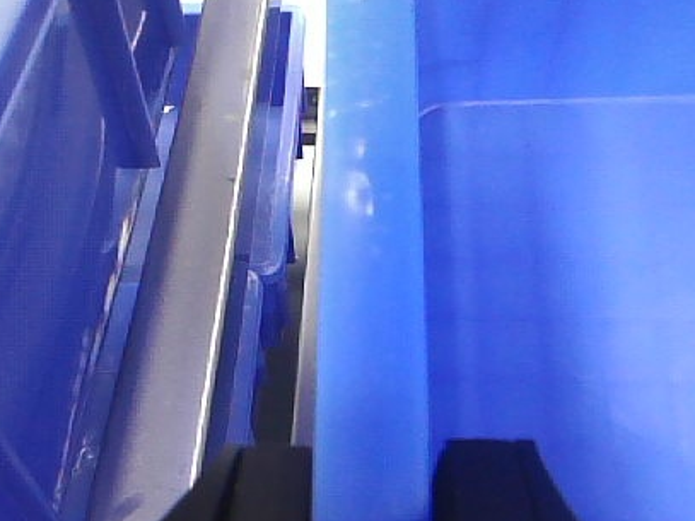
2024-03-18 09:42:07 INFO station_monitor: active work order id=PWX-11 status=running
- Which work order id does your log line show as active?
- The active work order id is PWX-11.
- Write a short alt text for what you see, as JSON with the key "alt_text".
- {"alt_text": "Close-up of a smooth blue plastic edge above two dark gripper fingertips, with a long grey strip and more blue plastic to the left"}
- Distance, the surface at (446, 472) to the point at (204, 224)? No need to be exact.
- The distance is about 28 cm.
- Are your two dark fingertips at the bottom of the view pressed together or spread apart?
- They are spread apart, with a gap between them.
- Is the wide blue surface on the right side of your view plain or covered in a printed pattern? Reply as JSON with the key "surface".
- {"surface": "plain"}
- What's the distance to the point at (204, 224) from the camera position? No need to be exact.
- Estimated at 36 cm.
